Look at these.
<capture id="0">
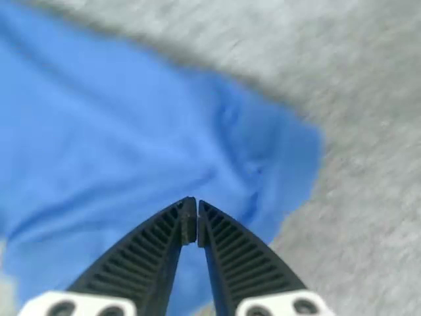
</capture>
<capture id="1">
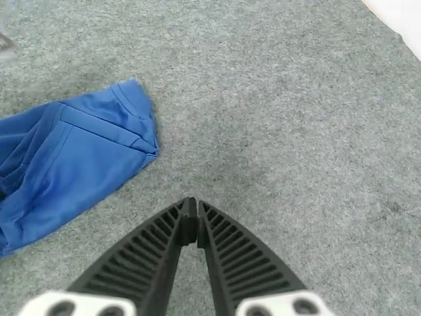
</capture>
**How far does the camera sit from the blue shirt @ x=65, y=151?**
11.1 inches

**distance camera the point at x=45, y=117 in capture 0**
6.4 inches

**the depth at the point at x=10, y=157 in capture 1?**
10.9 inches

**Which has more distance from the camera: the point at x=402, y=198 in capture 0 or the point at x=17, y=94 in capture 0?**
the point at x=402, y=198 in capture 0

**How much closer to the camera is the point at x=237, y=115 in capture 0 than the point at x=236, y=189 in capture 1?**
5.4 inches

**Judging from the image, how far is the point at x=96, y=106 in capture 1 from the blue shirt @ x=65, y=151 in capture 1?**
2.2 inches

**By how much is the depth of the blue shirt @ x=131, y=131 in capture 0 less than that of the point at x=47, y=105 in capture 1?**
5.4 inches

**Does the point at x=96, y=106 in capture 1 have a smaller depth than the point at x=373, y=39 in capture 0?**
no

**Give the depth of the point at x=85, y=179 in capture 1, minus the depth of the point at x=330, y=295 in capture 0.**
2.4 inches

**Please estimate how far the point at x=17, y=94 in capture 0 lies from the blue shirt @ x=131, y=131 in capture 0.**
2.4 inches

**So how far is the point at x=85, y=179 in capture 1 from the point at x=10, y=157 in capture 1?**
2.8 inches

